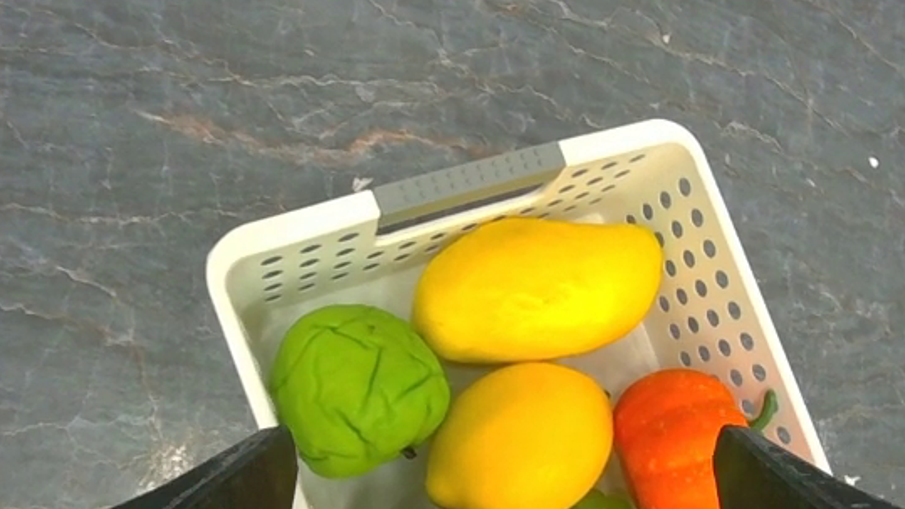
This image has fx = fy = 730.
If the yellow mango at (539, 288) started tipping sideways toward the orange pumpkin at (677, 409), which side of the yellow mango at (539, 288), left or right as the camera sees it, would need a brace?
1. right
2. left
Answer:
1.
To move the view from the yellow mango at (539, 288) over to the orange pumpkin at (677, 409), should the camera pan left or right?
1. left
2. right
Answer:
2.
